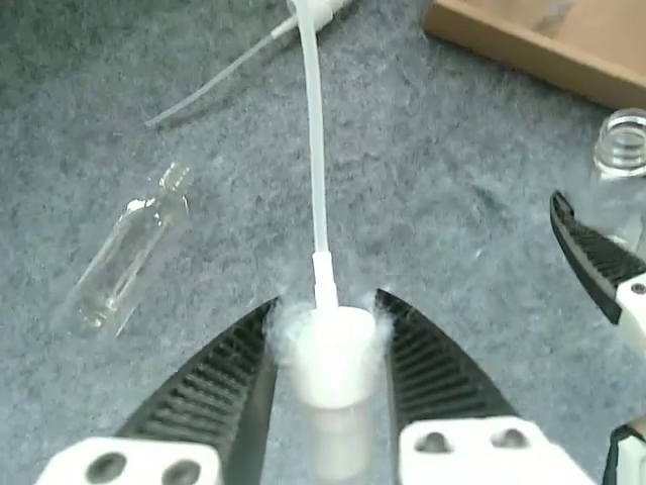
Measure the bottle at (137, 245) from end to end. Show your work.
Real size ≈ 12.2 cm
Opposite edges: (82, 333), (186, 168)
Apparent size = √((186 - 82)² + (333 - 168)²) = 195 px
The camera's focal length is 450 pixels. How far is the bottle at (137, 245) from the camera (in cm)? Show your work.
Distance = focal length × real size / apparent size = 450 × 12.2 / 195 = 28.2 cm
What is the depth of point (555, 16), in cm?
25.5
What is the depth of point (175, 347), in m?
0.284
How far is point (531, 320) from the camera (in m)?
0.273
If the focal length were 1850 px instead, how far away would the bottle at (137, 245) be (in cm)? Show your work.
Distance = focal length × real size / apparent size = 1850 × 12.2 / 195 = 115.7 cm
